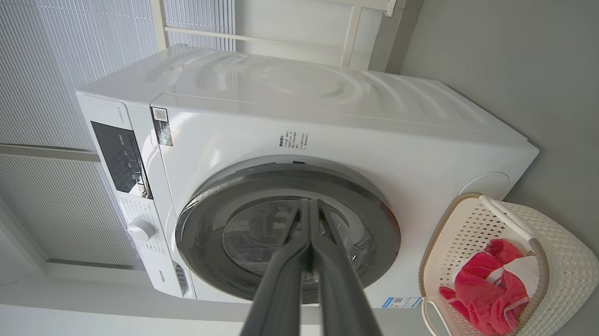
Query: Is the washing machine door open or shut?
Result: Shut
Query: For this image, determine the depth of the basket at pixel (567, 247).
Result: 33.1 centimetres
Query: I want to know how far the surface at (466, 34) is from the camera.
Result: 74.2 centimetres
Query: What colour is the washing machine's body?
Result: White
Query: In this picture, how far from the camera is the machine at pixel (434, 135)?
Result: 43.1 centimetres
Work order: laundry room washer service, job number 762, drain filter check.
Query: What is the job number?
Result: The job number is 762.
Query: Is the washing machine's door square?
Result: No, it's round.
